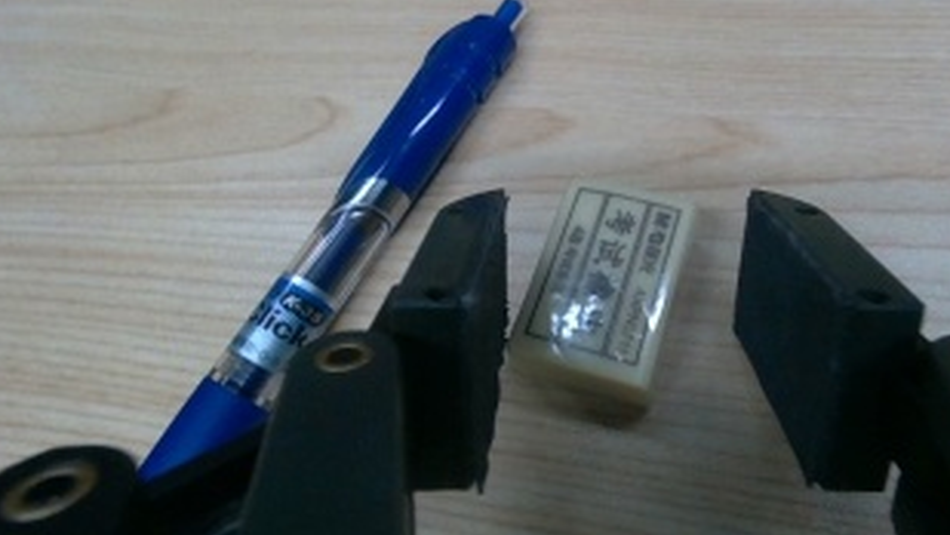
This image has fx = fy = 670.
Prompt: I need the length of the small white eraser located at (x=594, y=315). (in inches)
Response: about 1.3 in

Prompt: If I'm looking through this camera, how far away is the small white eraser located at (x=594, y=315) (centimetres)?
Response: about 10.0 cm

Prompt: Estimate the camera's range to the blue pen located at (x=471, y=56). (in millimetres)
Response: about 135 mm

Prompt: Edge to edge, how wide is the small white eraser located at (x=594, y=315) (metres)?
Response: about 0.021 m

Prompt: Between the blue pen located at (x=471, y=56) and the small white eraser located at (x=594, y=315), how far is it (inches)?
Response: about 2.5 in

